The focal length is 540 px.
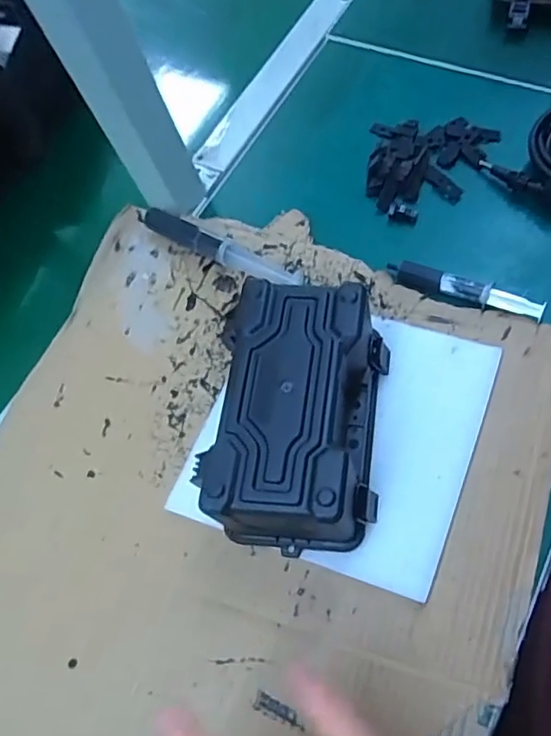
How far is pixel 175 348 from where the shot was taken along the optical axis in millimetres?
482

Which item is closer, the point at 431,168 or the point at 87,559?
the point at 87,559

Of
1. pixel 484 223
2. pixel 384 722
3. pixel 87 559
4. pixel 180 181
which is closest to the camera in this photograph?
pixel 384 722

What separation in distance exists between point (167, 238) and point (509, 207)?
31.1cm

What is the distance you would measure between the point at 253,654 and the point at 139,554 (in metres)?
0.112

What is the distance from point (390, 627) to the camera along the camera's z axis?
34.5 centimetres

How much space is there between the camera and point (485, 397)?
1.281 feet

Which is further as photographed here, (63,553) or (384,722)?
(63,553)

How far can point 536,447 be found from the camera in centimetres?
36.9

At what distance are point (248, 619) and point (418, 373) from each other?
0.716 ft

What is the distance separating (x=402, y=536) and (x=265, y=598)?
10.5 cm

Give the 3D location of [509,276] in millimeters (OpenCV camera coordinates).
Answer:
(204, -78, 444)

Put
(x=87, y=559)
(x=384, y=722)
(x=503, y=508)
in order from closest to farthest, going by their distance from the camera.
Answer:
(x=384, y=722)
(x=503, y=508)
(x=87, y=559)

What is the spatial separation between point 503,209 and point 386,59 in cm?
23.5

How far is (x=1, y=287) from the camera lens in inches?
26.72

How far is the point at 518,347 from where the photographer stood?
405mm

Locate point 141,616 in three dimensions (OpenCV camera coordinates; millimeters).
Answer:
(-90, 176, 392)

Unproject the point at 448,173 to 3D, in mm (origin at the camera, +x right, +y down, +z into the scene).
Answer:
(166, -180, 496)

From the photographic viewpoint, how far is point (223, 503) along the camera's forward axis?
1.043 ft

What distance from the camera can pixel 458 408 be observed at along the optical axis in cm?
39.2

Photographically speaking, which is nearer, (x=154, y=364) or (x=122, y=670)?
(x=122, y=670)

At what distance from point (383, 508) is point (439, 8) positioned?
21.39 inches

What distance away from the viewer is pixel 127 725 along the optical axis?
0.359 meters
